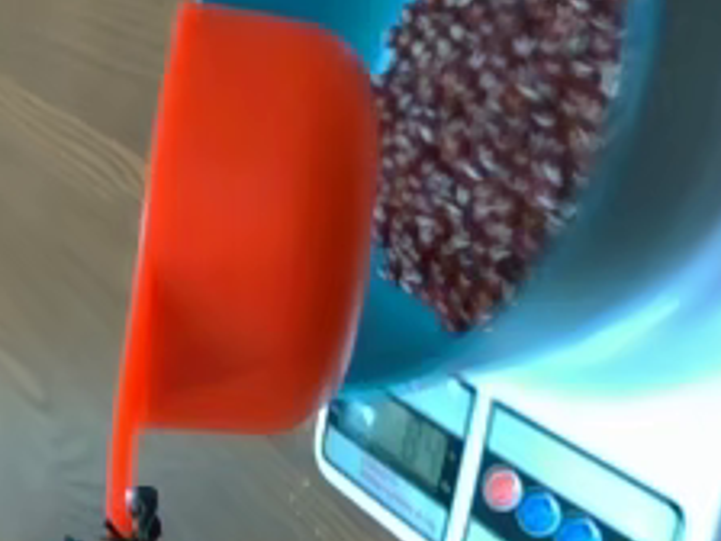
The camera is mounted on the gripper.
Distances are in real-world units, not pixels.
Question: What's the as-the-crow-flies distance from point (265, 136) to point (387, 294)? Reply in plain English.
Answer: The segment joining point (265, 136) and point (387, 294) has a length of 7.4 in.

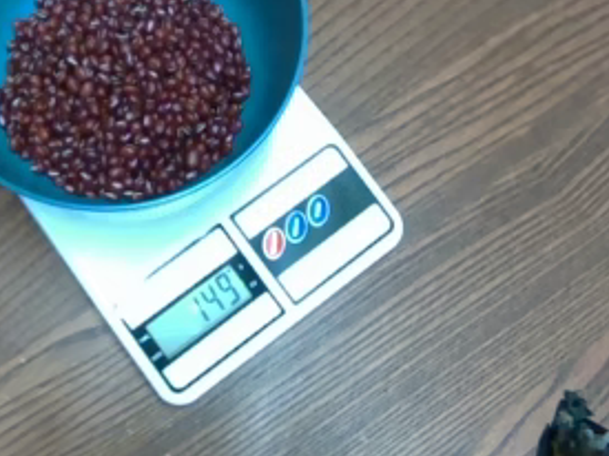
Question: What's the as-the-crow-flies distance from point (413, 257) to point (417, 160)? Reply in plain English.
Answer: The segment joining point (413, 257) and point (417, 160) has a length of 2.1 in.

